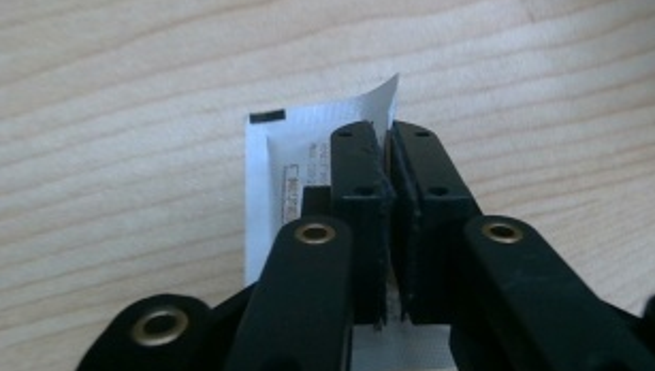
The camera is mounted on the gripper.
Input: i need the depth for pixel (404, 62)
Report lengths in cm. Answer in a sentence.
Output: The range from the camera to pixel (404, 62) is 13.0cm.
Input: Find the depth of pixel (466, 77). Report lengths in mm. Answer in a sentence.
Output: Pixel (466, 77) lies at roughly 128mm from the camera.
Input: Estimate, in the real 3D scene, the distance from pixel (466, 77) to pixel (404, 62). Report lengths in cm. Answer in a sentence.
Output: The 3D distance between pixel (466, 77) and pixel (404, 62) comes to 1.8cm.
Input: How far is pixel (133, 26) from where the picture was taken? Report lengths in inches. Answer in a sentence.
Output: The distance from the camera to pixel (133, 26) is 5.2in.
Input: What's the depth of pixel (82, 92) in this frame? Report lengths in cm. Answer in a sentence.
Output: The depth of pixel (82, 92) is 12.7cm.
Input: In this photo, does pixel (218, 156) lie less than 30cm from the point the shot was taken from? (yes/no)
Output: Yes
